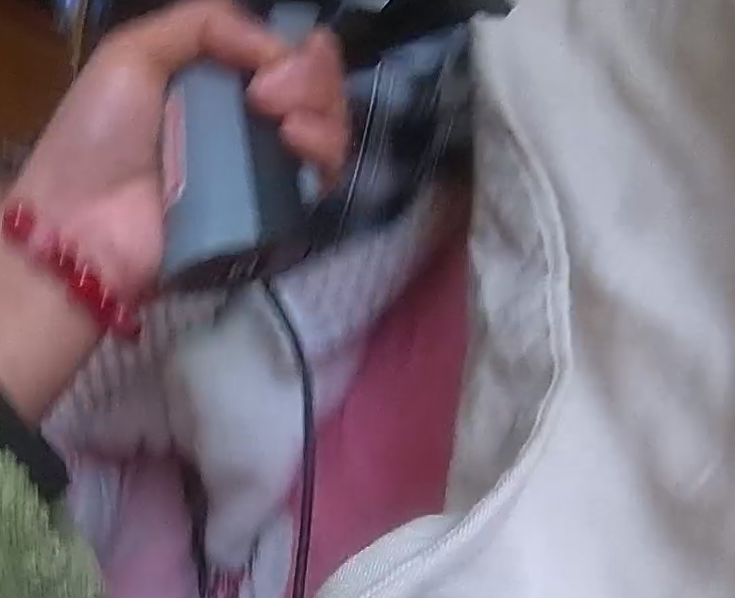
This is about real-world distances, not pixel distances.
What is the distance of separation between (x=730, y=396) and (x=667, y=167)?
0.116 m

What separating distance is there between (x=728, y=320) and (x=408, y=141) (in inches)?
8.53

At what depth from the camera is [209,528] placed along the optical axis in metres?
0.469

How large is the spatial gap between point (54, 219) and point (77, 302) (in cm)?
2.7

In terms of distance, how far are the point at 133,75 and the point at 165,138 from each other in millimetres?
22

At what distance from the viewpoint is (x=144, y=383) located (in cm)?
43.5

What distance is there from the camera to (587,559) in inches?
9.40

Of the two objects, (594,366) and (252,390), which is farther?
(252,390)

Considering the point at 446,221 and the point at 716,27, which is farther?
the point at 446,221

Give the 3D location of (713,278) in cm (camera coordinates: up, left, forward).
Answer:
(1.2, -12.8, 25.6)

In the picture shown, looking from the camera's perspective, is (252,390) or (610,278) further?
(252,390)

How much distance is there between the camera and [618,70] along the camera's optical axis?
1.170 ft

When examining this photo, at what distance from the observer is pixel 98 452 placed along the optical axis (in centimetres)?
48.4

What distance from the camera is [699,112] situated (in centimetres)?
29.7

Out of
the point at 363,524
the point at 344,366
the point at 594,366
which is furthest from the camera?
the point at 344,366

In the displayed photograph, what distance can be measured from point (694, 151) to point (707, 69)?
0.150 feet

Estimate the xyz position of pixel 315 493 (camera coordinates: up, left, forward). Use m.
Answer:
(-0.112, 0.030, 0.420)

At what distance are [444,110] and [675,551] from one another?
0.274 metres

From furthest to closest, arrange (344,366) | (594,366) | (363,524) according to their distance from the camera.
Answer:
1. (344,366)
2. (363,524)
3. (594,366)

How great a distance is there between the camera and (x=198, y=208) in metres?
0.216

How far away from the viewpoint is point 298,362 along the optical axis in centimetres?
41.4

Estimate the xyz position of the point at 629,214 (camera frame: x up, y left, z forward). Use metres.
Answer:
(0.040, -0.112, 0.308)

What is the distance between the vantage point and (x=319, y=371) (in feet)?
1.392
